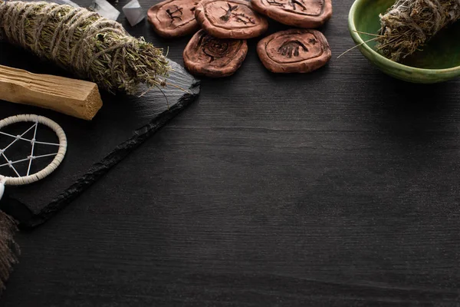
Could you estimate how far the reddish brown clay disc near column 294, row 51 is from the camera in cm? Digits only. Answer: 58.4
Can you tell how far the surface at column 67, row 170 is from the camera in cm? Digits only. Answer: 52.7
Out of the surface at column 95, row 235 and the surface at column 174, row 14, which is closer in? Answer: surface at column 95, row 235
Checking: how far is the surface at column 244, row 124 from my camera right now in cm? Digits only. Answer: 55.4
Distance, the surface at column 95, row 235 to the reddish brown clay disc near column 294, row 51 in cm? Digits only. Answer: 20.2
